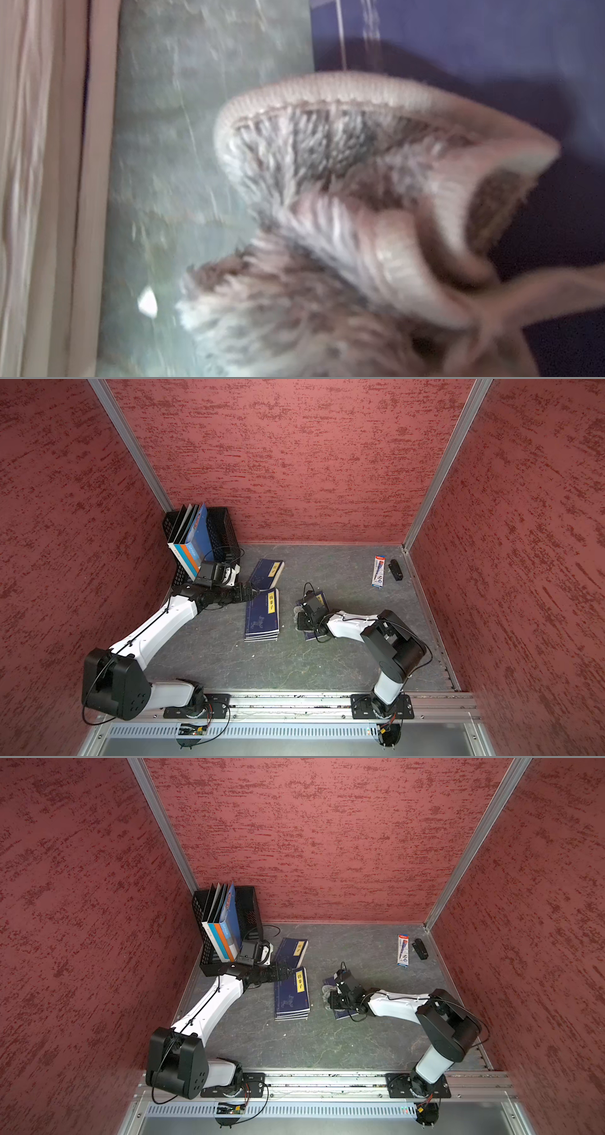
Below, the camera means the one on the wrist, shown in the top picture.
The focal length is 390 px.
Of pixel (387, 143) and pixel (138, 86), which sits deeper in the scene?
pixel (138, 86)
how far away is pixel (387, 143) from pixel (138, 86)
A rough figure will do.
109 millimetres
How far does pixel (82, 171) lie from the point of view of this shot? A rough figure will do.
148 millimetres
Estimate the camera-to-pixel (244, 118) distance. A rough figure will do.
92 millimetres
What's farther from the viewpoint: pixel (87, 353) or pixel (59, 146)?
pixel (87, 353)
